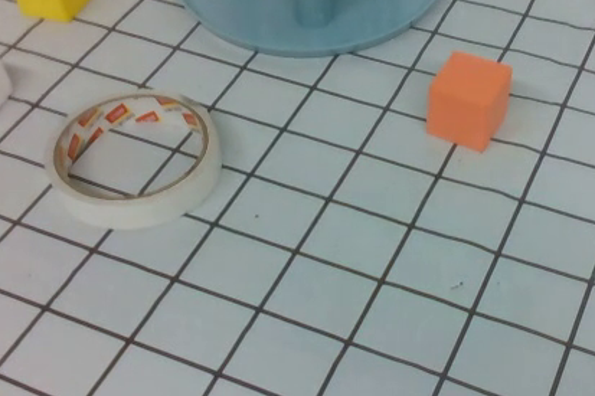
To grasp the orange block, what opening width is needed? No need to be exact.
approximately 2 inches
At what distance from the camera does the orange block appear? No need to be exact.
approximately 19 inches
